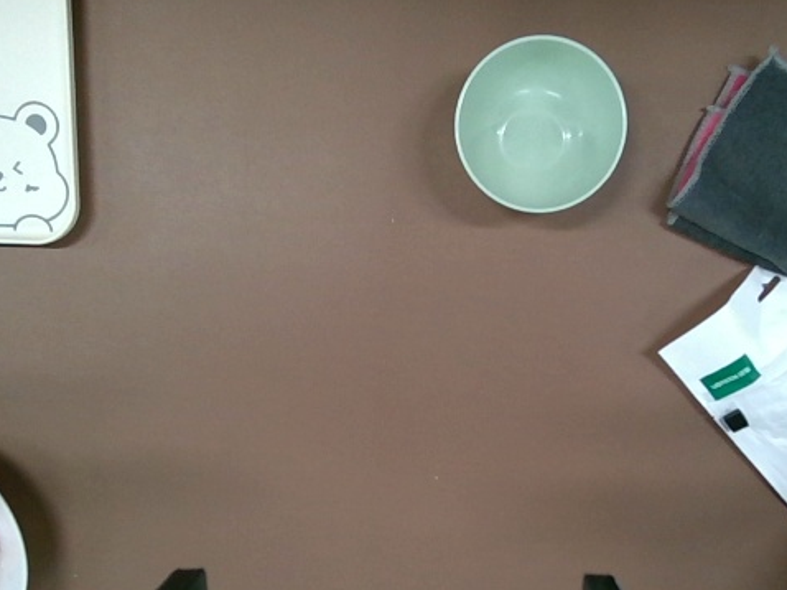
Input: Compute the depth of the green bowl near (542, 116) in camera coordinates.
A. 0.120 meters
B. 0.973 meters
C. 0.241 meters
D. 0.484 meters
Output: D
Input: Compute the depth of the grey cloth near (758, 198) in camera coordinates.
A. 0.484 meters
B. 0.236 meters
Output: A
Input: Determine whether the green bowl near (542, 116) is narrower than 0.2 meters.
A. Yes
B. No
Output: A
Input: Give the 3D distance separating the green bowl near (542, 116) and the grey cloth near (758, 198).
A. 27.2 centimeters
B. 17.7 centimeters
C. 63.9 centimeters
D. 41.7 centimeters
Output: B
